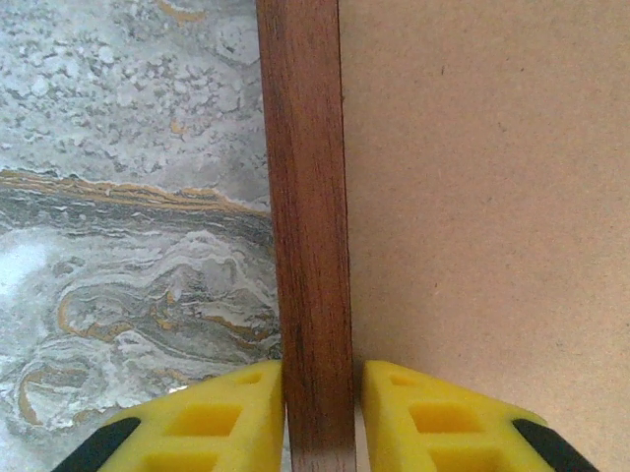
(1) how far up or down should you move the gripper, in its own frame, to line up on the plain brown cardboard backing board @ x=486, y=108? Report lengths in inches. Leave out the unit. Count up as positive.
Solution: +2.4
(2) how far ahead along the gripper direction is the plain brown cardboard backing board @ x=486, y=108
Report lengths in inches. Leave out the unit.
Solution: 0.9
(3) How far should you strafe to line up with the plain brown cardboard backing board @ x=486, y=108? Report lengths in inches. Leave out the unit. Positive means right.
Solution: +1.4
